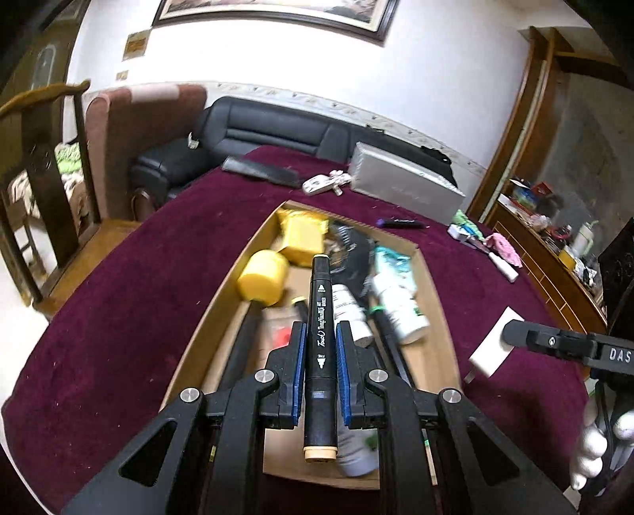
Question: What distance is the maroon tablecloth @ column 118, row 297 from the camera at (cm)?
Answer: 16.1 cm.

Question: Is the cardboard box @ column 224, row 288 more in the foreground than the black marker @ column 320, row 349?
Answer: Nope.

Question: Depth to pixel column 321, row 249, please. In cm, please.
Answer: 26.8 cm.

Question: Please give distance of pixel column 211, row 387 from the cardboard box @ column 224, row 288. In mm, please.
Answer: 77 mm.

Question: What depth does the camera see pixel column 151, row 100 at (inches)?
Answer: 32.0 in.

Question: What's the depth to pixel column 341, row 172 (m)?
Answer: 0.601 m.

